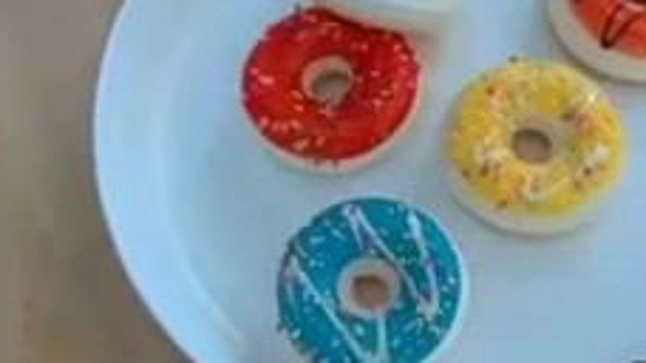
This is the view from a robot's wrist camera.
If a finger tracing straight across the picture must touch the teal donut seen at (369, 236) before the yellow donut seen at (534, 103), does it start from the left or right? Left
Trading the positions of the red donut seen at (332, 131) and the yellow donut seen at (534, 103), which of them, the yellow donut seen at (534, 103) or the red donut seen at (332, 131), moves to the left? The yellow donut
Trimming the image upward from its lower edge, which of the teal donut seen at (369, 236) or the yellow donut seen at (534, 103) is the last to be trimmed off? The yellow donut
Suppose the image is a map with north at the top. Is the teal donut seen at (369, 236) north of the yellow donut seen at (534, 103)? No
